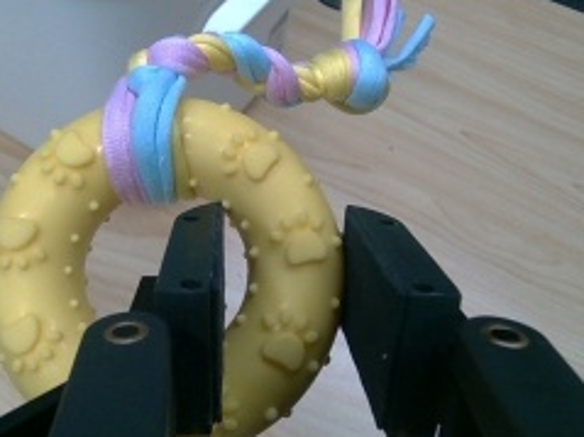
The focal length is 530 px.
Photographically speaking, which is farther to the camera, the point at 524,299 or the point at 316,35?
the point at 316,35

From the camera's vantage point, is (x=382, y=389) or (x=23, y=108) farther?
(x=23, y=108)

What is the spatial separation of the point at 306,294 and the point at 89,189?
1.67 inches

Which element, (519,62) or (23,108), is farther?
(519,62)

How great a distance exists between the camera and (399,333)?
0.075m

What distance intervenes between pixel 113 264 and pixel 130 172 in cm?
20.7

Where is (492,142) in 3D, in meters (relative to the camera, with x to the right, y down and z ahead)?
(0.130, -0.050, 0.364)

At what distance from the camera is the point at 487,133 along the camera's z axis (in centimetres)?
36.8

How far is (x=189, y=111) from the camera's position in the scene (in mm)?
95

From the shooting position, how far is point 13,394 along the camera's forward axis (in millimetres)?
241

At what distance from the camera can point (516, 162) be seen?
1.174ft

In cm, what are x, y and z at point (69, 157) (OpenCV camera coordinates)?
(-3.9, -1.1, 9.0)

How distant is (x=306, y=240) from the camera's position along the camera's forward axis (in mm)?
92

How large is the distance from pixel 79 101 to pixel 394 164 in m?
0.196

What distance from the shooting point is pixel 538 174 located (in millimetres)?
354

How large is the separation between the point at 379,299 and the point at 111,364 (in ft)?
0.131

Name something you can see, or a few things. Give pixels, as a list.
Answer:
- yellow ring toy [57, 247]
- braided cord [262, 69]

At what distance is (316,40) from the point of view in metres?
0.397
